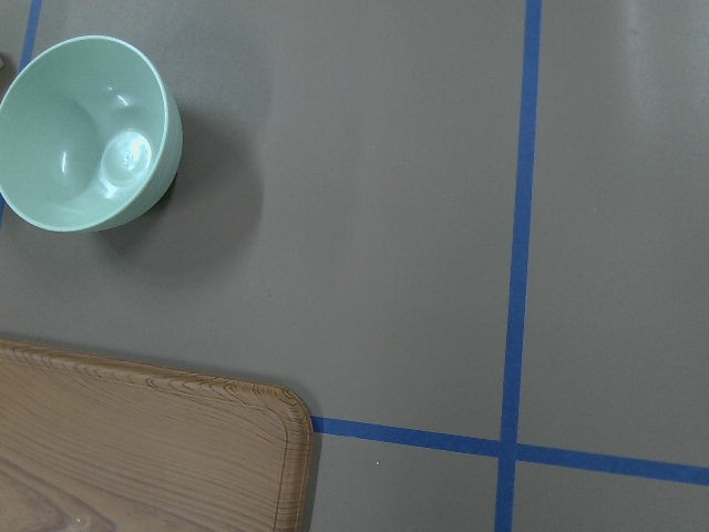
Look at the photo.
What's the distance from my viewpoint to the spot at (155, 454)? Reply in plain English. The spot at (155, 454) appears at a camera distance of 34.3 centimeters.
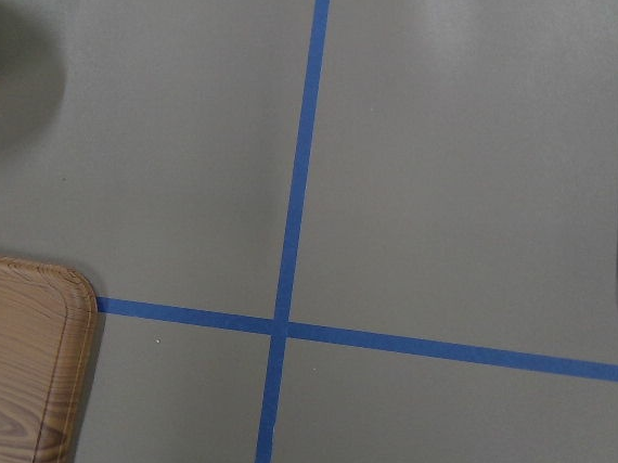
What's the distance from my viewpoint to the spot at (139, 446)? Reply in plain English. The spot at (139, 446) appears at a camera distance of 32.0 centimeters.
